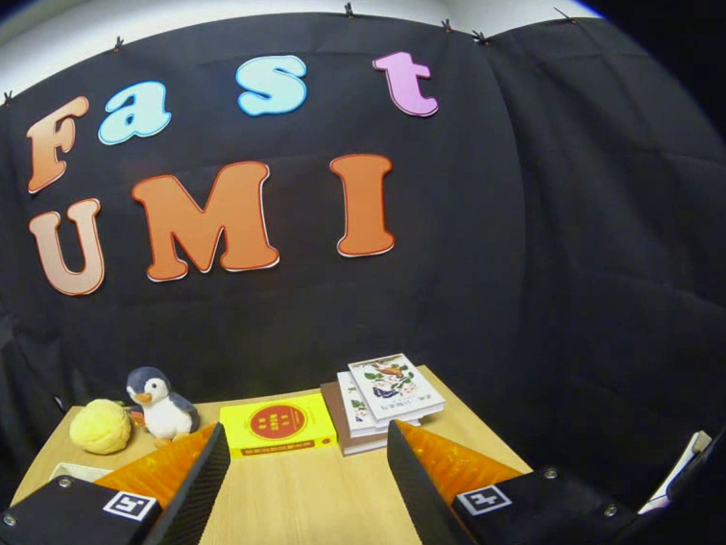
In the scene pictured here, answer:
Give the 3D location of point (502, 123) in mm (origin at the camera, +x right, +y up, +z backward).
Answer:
(462, 539, -821)

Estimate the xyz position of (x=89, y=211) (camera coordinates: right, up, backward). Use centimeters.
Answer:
(-73.8, 22.2, -61.7)

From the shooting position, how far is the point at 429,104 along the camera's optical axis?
2.696ft

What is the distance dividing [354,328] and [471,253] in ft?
1.401

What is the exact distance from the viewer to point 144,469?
74 mm

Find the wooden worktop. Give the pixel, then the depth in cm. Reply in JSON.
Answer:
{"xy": [305, 528], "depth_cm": 33.6}

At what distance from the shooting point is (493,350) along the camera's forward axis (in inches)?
37.88

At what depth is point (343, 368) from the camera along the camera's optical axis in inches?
34.28

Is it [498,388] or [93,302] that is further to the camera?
[498,388]

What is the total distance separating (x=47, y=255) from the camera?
595 millimetres

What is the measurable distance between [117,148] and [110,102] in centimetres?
20.2

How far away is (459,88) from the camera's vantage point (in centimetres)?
81.9

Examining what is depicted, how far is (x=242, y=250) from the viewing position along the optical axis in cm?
74.5

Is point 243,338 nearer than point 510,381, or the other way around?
point 243,338

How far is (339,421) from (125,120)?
1.059 meters

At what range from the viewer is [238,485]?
16.68 inches

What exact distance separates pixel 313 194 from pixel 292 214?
8.1 cm
